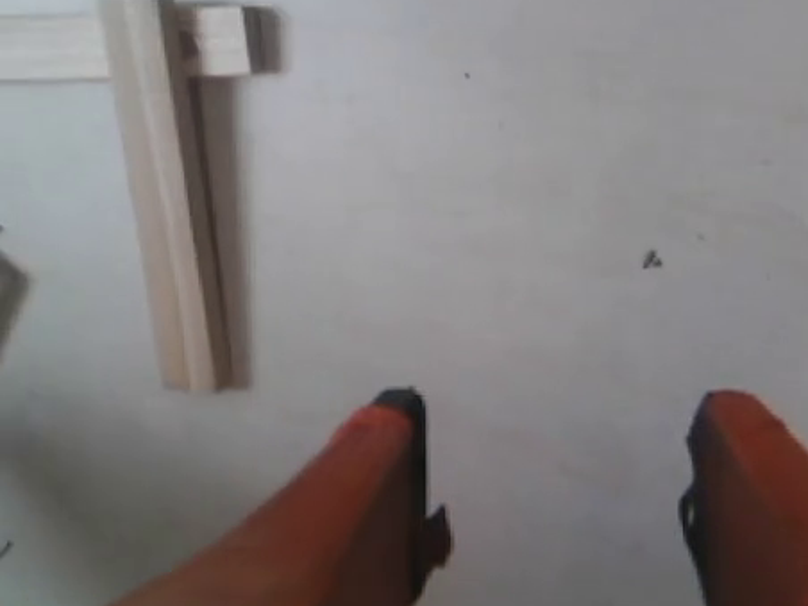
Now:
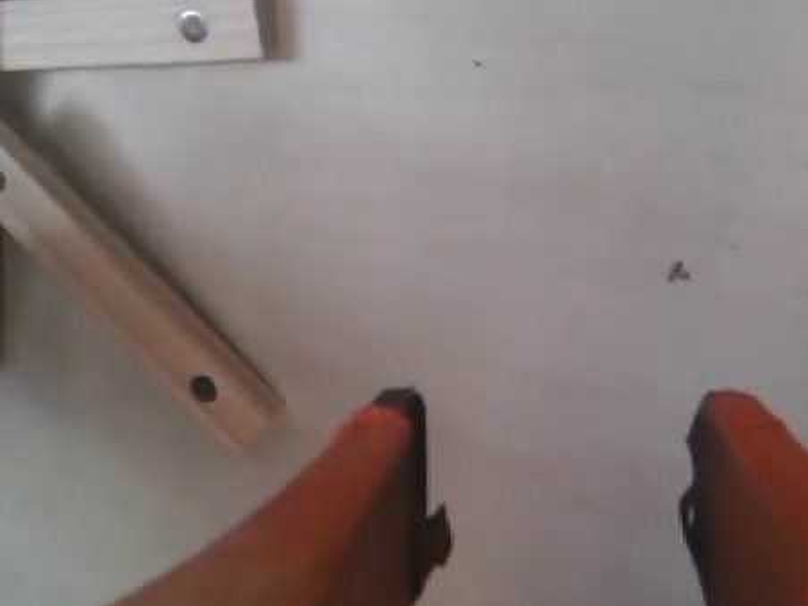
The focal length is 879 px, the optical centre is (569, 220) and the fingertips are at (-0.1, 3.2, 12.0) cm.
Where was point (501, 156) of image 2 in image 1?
[485, 160]
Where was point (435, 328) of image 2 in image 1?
[421, 319]
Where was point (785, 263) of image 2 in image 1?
[749, 251]
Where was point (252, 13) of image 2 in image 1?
[243, 33]
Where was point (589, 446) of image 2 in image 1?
[574, 426]
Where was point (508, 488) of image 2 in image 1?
[498, 468]
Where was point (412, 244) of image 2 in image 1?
[399, 241]
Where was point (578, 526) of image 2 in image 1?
[566, 501]
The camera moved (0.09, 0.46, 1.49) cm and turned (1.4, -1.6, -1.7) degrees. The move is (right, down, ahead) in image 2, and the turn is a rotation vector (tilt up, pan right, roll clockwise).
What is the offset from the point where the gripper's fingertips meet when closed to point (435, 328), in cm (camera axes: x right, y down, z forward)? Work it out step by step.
In image 1: (421, 319)
Lens distortion: small
Corrected for the turn = (421, 319) rotated by (-1.4, 1.6, 1.7) degrees = (443, 336)
Parallax in x = 443 − 435 = 8 px, too small to triangulate
Depth by eye ≈ 21.7 cm
Right of the camera = (x − centre x) × depth ÷ focal length = (435 − 569) × 21.7 ÷ 879 = -3.3 cm
Down from the camera = (y − centre y) × depth ÷ focal length = (328 − 220) × 21.7 ÷ 879 = 2.7 cm
From the fingertips = (right, down, depth) − fingertips = (-3.3, 2.7, 21.7) − (-0.1, 3.2, 12.0) = (-3.2, -0.5, 9.7) cm
Between the fingers? no
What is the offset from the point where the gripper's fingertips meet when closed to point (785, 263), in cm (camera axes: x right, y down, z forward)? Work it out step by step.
In image 1: (749, 251)
Lens distortion: small
Corrected for the turn = (749, 251) rotated by (-1.4, 1.6, 1.7) degrees = (774, 279)
Parallax in y = 279 − 263 = 16 px
Pixels from centre = 279 − 220 = 59 px
Depth = (focal length × move down − pixels from centre × move ahead) ÷ parallax = (879 × 0.46 − 59 × 1.49) ÷ 16 = (404.34 − 87.91) ÷ 16 = 316.43 ÷ 16 = 19.8 cm
Right of the camera = (x − centre x) × depth ÷ focal length = (785 − 569) × 19.8 ÷ 879 = 4.9 cm
Down from the camera = (y − centre y) × depth ÷ focal length = (263 − 220) × 19.8 ÷ 879 = 1.0 cm
From the fingertips = (right, down, depth) − fingertips = (4.9, 1.0, 19.8) − (-0.1, 3.2, 12.0) = (5.0, -2.2, 7.8) cm
Between the fingers? no
